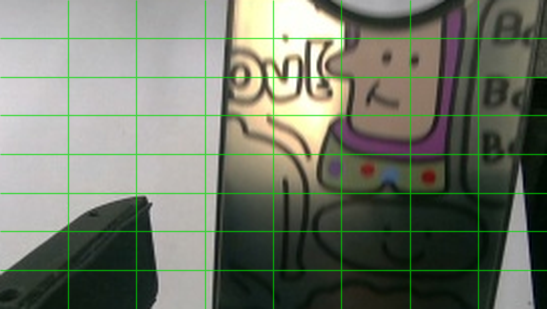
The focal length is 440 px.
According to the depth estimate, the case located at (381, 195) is 4.5 inches from the camera.
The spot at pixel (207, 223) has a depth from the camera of 8.0 inches.
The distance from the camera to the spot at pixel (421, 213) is 4.4 inches.
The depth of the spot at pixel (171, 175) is 8.5 inches.
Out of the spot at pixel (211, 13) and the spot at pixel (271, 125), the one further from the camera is the spot at pixel (211, 13).
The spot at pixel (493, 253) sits 4.3 inches from the camera.
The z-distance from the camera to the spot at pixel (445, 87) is 4.2 inches.
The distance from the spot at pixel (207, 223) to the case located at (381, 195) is 4.3 inches.
